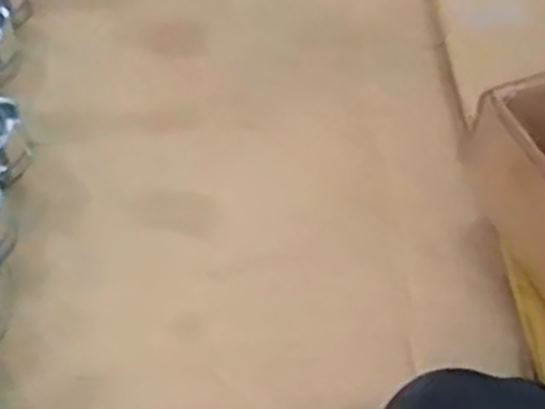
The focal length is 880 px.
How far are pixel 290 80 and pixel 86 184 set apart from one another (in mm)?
216

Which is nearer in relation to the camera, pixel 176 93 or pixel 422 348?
pixel 422 348

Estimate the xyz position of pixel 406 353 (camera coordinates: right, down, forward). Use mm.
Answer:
(98, 109, 645)

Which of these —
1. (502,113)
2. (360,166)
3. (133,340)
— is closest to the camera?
(502,113)

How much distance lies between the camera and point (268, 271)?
692 mm

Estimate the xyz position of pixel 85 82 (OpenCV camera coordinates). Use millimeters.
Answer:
(-174, -113, 811)

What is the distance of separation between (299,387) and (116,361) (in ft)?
0.452

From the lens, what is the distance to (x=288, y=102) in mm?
809

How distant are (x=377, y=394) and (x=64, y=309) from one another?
24.7 centimetres

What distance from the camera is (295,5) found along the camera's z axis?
2.867 feet

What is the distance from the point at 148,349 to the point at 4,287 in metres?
0.126

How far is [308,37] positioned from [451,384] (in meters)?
0.497

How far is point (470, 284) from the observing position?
681mm

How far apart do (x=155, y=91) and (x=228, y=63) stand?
7.6 centimetres

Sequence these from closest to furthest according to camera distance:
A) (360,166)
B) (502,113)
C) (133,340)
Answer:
(502,113) → (133,340) → (360,166)

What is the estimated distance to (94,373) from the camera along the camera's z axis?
2.108 ft

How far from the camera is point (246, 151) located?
773mm

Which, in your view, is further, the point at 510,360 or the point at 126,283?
the point at 126,283

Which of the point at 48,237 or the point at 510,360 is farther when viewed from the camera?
the point at 48,237

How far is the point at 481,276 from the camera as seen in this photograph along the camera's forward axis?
685 mm

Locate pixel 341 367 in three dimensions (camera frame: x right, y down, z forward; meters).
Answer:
(0.050, 0.119, 0.640)

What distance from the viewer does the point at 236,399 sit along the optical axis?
62.5cm

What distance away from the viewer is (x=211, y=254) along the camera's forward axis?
0.701 meters
